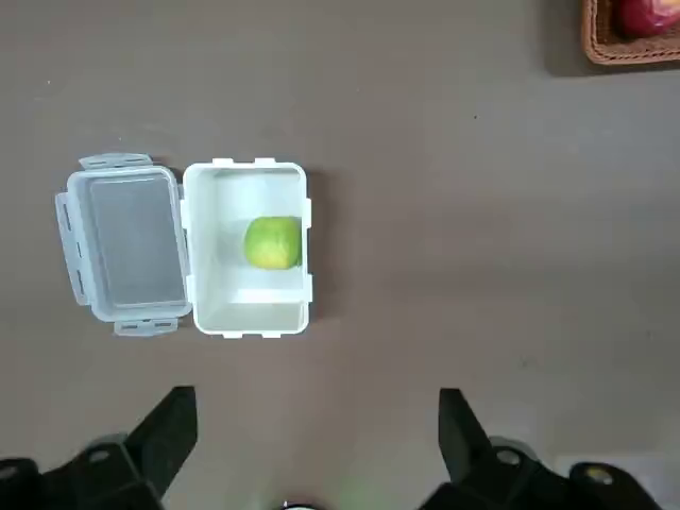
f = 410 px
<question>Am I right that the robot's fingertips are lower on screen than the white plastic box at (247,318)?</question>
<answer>Yes</answer>
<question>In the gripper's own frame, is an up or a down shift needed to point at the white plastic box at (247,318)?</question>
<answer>Down</answer>
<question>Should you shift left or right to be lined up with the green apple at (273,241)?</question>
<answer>Left</answer>
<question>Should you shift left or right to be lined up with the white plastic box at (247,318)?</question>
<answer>Left</answer>
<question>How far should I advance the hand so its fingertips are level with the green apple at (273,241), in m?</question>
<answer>Approximately 0.381 metres</answer>
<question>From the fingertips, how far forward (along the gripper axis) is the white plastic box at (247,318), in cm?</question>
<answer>Approximately 41.6 centimetres</answer>
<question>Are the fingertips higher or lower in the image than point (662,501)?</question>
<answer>Higher</answer>
